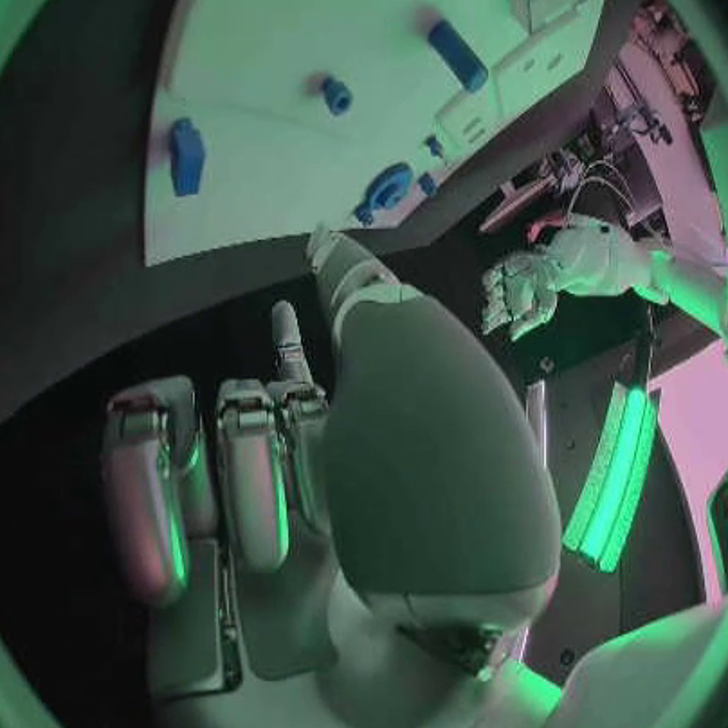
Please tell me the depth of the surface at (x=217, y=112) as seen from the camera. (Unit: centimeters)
That's 7.9 cm.

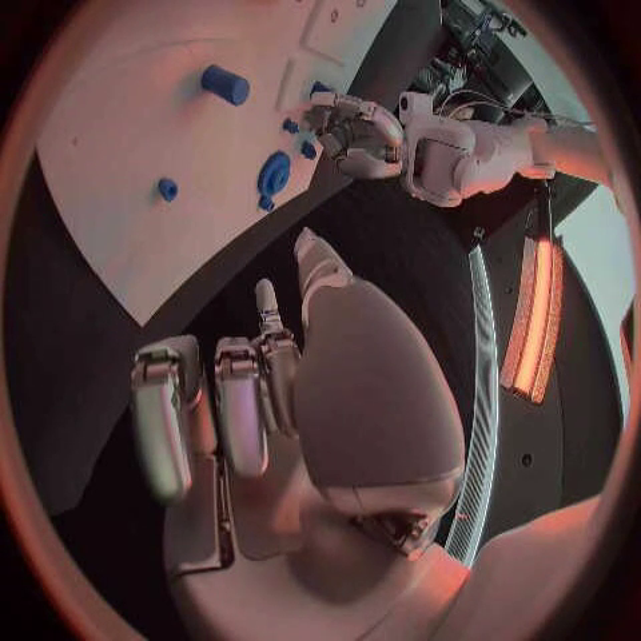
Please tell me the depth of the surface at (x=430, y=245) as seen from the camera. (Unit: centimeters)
That's 143.8 cm.

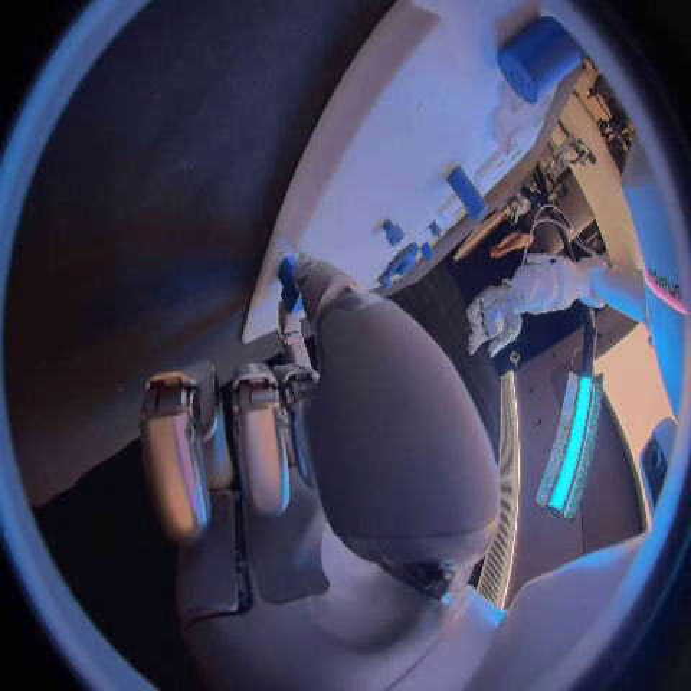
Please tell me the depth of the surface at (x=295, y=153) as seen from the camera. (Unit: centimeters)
That's 7.1 cm.

